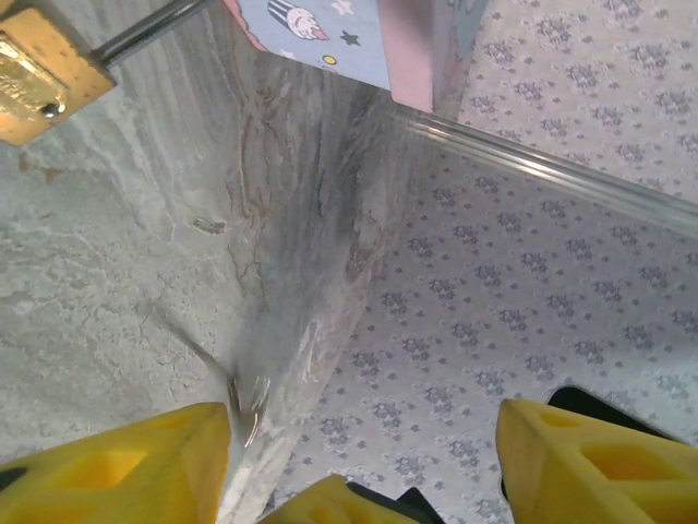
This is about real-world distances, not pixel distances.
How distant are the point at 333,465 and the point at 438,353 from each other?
0.796 feet

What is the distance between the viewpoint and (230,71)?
0.514 ft

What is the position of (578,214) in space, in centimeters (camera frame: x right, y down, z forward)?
(41.6, -8.9, 78.9)

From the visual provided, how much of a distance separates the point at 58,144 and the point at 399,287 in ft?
2.200

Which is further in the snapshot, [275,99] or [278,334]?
[278,334]

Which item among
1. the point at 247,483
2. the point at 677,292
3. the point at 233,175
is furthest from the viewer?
the point at 677,292

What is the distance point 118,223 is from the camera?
0.448 ft

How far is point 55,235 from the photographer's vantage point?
11.7 centimetres

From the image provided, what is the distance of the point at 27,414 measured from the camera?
0.133 metres

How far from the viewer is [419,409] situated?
677 mm

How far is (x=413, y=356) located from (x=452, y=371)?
0.066 m

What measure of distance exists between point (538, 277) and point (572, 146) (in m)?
0.243

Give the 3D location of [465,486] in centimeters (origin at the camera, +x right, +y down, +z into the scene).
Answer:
(16.5, 33.2, 63.2)

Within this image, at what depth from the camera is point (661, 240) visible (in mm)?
761

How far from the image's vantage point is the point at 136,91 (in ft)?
0.403

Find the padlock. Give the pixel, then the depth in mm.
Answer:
[38,71], 78 mm

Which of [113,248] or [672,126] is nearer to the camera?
[113,248]

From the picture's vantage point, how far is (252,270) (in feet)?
0.792
